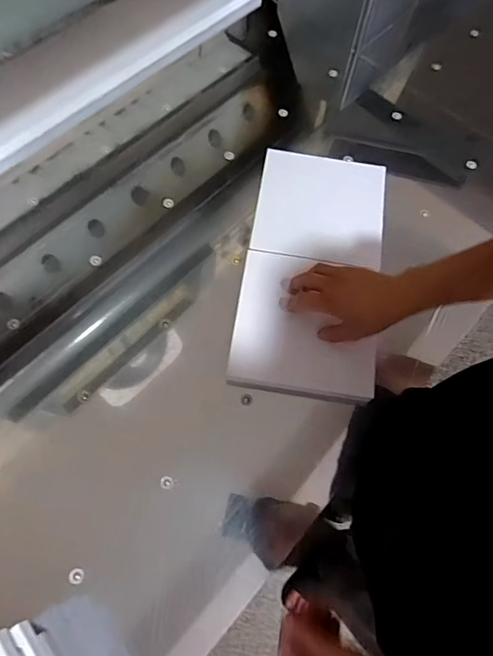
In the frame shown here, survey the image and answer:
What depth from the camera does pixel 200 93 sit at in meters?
1.02

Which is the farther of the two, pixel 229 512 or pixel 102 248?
pixel 229 512

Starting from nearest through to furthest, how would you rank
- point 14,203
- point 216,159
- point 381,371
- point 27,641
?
point 27,641 < point 381,371 < point 14,203 < point 216,159

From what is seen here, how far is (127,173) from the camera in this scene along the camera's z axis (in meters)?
0.97

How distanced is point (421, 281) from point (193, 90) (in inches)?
30.10

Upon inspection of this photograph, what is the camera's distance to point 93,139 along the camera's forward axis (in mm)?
930

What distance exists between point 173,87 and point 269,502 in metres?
1.00

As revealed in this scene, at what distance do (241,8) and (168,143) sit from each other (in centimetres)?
30.3

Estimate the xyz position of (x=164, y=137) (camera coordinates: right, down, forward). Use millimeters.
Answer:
(-178, -414, 1001)

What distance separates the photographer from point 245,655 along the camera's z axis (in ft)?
3.89

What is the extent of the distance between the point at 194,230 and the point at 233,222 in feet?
0.37

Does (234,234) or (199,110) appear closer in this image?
(199,110)

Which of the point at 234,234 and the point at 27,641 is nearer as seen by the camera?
the point at 27,641

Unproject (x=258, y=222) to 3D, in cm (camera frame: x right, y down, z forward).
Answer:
(1.8, -16.5, 71.8)

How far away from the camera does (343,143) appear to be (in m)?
1.12

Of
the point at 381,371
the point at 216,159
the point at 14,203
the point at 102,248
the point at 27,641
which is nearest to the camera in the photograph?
the point at 27,641

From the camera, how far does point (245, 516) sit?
42.27 inches

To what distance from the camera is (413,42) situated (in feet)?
3.40

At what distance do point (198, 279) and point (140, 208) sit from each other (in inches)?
11.67

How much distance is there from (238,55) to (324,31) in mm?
198

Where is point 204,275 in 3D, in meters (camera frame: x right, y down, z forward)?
(-0.115, -0.145, 1.260)

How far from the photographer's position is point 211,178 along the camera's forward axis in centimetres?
109.2

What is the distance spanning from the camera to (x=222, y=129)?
1077 millimetres
